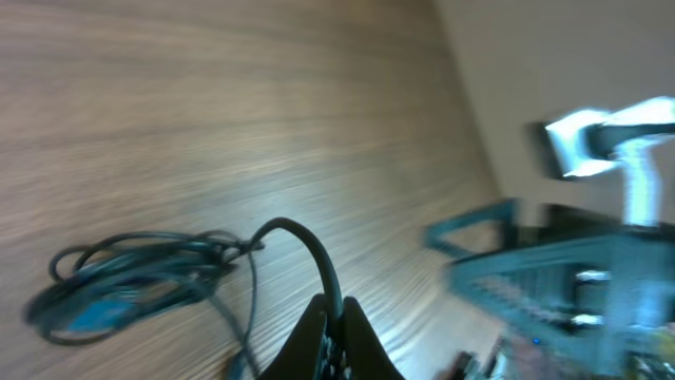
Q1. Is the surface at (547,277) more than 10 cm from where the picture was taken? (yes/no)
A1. Yes.

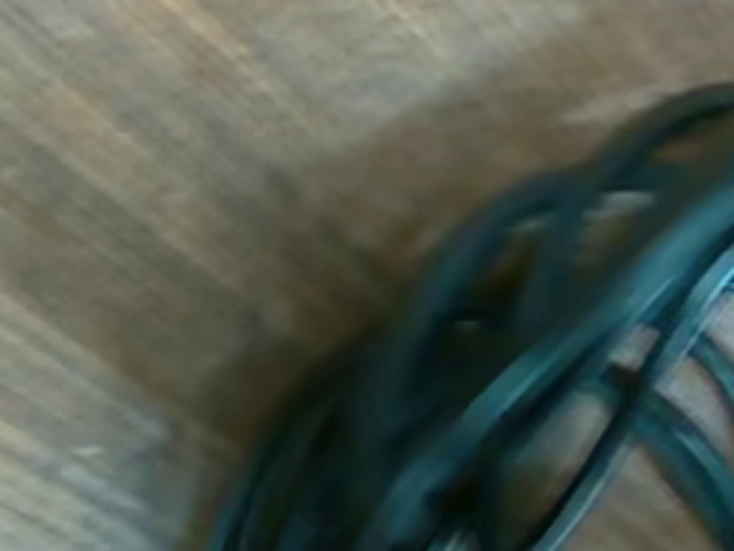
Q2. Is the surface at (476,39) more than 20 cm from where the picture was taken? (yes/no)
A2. No.

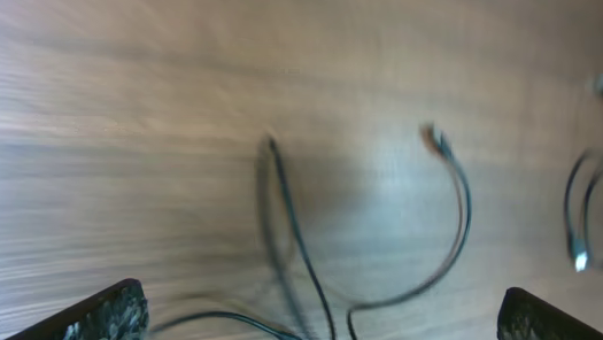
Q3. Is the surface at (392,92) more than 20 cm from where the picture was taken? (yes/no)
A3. Yes.

